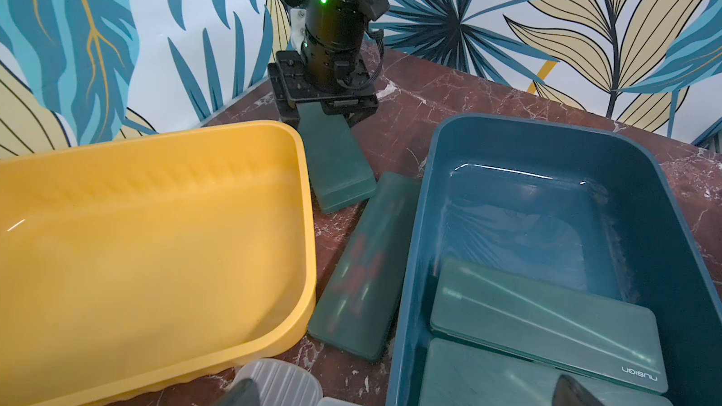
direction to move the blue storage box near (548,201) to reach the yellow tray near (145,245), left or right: left
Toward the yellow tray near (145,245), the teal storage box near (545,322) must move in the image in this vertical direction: up.
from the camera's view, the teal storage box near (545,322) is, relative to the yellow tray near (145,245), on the right.
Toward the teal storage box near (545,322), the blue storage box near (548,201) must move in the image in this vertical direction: down.
